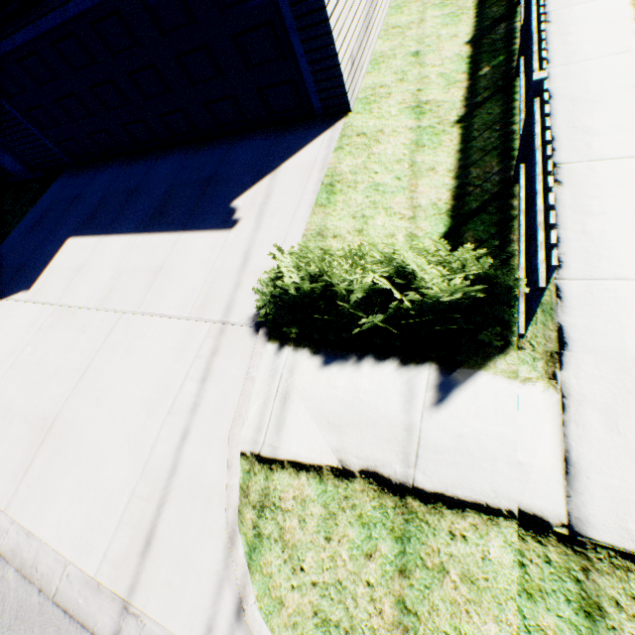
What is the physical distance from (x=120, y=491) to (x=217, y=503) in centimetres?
146

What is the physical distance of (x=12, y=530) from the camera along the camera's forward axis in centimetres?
425

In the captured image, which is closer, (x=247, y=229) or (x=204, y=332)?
(x=204, y=332)

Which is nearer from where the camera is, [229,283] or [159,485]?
[159,485]

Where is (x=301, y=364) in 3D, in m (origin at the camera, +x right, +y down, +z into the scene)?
(-0.20, 0.58, 3.93)

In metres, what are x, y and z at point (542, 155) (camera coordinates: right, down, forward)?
(2.07, -1.49, 2.92)

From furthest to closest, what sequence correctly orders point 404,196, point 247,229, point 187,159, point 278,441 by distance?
point 187,159, point 247,229, point 404,196, point 278,441

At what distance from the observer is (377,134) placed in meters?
5.83

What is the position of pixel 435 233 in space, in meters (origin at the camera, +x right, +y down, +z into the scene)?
(1.60, -1.14, 4.32)

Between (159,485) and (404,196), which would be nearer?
(159,485)

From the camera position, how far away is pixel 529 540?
97.7 inches

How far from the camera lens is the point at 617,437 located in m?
2.60

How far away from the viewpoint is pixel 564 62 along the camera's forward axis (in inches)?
195

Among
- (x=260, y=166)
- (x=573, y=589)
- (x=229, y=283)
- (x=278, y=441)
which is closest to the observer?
(x=573, y=589)

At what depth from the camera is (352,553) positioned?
2.82m

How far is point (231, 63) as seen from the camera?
6.30 metres

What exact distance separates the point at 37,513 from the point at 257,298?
13.5ft

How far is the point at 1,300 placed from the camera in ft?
25.1

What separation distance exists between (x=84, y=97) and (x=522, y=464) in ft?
37.4

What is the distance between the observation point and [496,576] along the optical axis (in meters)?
2.44

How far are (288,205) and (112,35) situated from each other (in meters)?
5.23

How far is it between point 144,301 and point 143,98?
529 cm

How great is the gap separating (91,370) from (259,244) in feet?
11.4
